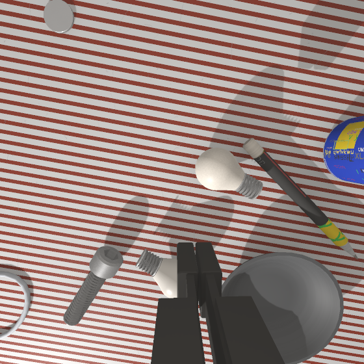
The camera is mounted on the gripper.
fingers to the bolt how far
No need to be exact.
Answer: 10 cm
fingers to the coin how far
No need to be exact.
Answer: 21 cm
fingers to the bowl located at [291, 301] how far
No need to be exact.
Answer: 13 cm
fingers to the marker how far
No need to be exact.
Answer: 11 cm
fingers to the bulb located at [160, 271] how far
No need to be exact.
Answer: 5 cm
